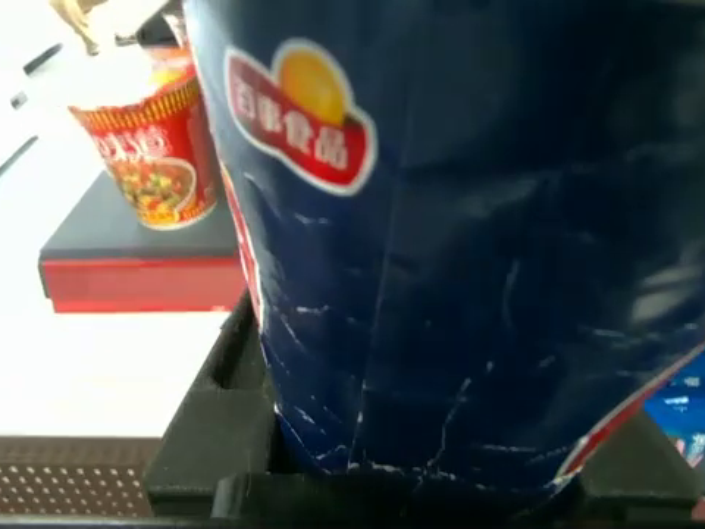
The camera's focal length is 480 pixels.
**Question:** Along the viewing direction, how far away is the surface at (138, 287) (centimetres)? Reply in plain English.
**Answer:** The surface at (138, 287) is at a depth of 33.8 cm.

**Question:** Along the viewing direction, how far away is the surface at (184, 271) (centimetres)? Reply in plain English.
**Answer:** The surface at (184, 271) is at a depth of 33.0 cm.

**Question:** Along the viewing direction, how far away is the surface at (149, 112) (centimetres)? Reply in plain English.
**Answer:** The surface at (149, 112) is at a depth of 28.5 cm.

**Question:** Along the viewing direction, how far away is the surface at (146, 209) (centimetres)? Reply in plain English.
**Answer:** The surface at (146, 209) is at a depth of 33.8 cm.

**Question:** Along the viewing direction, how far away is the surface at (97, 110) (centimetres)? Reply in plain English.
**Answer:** The surface at (97, 110) is at a depth of 27.8 cm.

